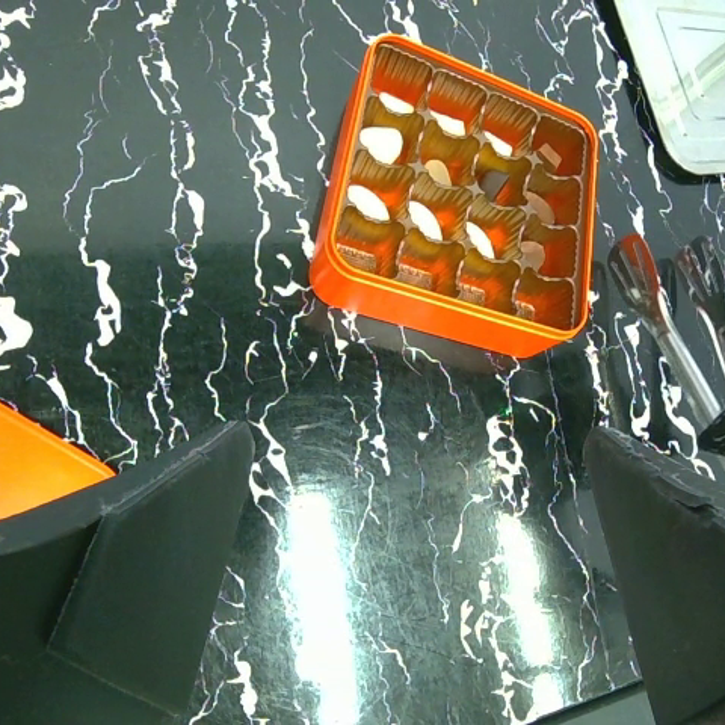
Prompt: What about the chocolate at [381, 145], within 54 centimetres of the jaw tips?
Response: yes

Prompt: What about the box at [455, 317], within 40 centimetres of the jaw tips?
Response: yes

